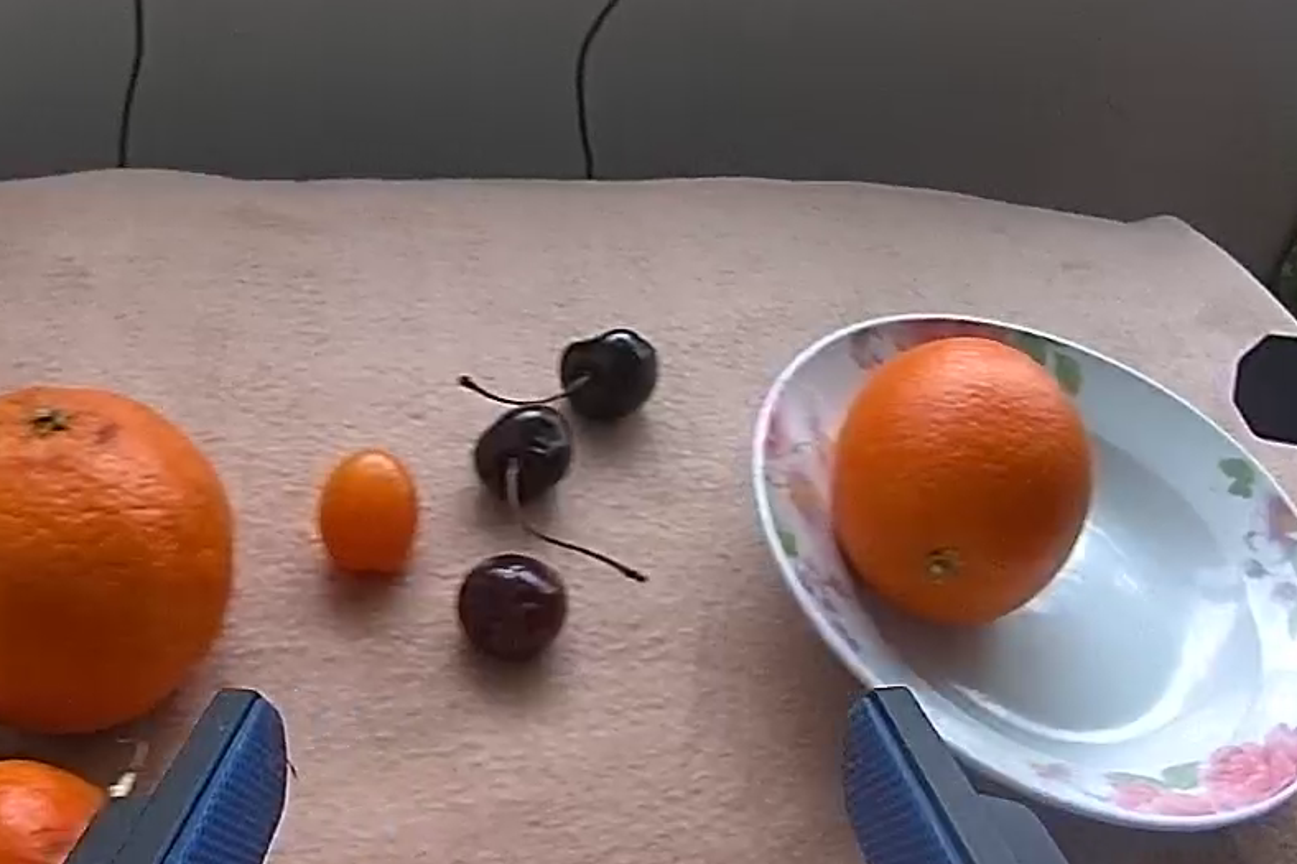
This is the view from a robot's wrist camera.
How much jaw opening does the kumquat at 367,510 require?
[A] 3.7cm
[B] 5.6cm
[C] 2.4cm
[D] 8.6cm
[C] 2.4cm
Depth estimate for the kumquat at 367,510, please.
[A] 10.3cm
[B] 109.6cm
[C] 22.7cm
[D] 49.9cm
[C] 22.7cm
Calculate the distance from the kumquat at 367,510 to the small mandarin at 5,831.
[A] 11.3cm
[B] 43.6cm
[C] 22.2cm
[A] 11.3cm
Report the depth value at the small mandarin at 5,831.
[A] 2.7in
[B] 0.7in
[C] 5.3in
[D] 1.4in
[C] 5.3in
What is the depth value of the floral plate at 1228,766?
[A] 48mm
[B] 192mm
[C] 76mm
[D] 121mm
[B] 192mm
